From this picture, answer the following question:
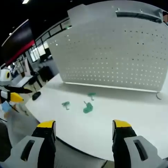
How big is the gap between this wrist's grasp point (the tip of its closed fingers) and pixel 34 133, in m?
0.097

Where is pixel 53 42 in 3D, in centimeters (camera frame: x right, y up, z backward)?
(-19.4, 27.1, -39.5)

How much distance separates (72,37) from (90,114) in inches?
15.50

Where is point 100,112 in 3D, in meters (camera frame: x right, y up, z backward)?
(0.072, -0.128, -0.306)

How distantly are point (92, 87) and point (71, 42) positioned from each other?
295 mm

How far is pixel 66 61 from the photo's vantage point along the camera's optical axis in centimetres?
44.8

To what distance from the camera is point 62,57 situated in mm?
445

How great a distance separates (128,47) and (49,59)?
2.830 meters

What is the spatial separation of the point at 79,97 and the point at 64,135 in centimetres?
22.4

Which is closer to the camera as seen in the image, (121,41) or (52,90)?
(121,41)

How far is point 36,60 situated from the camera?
166.47 inches

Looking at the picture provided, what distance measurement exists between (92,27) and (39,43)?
220.45 inches

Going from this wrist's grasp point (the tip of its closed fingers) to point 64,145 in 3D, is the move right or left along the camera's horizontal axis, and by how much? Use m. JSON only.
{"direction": "left", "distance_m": 0.088}

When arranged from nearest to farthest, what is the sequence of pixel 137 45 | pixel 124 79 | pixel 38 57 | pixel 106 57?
pixel 137 45 < pixel 106 57 < pixel 124 79 < pixel 38 57

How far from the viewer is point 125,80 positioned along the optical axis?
34.9 cm

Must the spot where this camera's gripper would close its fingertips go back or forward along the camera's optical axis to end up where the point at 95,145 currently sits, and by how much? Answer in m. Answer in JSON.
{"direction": "forward", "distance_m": 0.064}

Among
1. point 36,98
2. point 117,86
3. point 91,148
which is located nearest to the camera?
point 91,148

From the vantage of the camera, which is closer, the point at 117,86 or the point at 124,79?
the point at 124,79

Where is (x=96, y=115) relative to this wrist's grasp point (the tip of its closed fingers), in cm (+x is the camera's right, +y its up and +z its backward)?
(4.4, -7.7, -17.3)

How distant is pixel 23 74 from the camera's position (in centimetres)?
338.5

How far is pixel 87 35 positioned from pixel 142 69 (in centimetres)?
31.3

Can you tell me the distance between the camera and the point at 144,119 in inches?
8.08

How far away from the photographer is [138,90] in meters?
0.338

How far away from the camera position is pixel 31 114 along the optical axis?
0.380 meters

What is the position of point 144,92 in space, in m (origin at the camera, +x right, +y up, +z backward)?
(0.339, -0.043, -0.317)

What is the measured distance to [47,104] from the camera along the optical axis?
434mm

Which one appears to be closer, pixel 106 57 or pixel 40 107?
pixel 106 57
